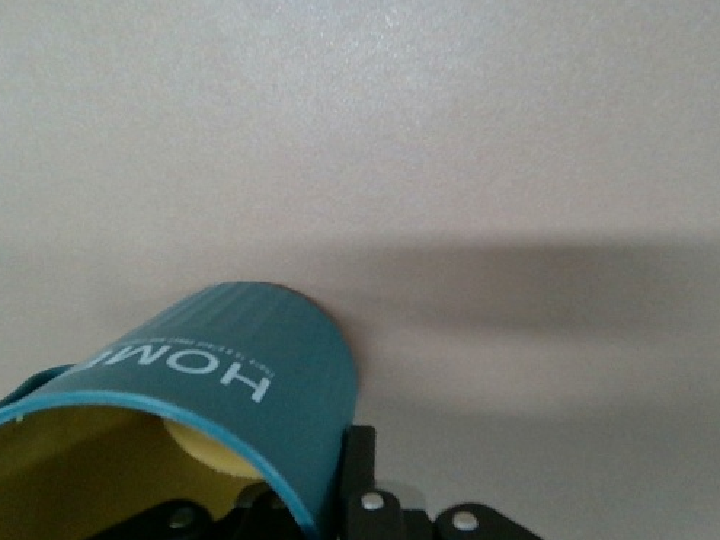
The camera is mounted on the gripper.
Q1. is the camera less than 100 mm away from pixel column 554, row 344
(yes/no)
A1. No

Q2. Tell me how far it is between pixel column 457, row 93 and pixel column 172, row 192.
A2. 101 mm

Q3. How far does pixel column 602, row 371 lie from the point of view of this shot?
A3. 182 mm

